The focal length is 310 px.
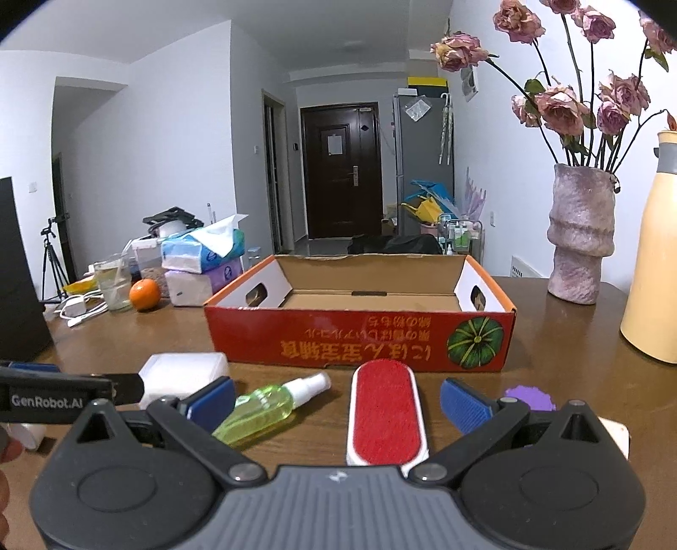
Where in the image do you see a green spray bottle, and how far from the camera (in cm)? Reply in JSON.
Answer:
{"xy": [267, 408], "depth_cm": 23.6}

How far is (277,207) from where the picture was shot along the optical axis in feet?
12.445

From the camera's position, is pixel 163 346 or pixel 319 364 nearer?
pixel 319 364

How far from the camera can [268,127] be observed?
3.366 metres

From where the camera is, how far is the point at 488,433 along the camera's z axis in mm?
69

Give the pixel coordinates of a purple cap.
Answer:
(529,398)

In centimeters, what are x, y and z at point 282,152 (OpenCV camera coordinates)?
(-75.6, -200.9, 376.2)

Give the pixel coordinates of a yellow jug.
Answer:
(654, 271)

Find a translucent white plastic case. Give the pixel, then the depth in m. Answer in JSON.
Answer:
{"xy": [182, 375], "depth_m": 0.255}

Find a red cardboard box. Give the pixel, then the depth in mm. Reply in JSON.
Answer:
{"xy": [360, 339], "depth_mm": 304}

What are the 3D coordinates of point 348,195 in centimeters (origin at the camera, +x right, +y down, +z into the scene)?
(12.9, -164.4, 454.7)

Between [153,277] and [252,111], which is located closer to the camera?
[153,277]

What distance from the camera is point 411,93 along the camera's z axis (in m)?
2.429

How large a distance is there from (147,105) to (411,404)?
3589 mm

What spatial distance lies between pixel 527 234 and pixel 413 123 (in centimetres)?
193.3

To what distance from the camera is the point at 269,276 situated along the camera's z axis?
48.1cm

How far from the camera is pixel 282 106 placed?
140.71 inches

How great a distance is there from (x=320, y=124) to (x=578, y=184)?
4.614 metres

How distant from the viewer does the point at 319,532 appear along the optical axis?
4.0 cm

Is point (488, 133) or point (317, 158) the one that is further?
point (317, 158)

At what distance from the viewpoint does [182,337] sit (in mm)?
410

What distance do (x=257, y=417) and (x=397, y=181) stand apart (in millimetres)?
2955
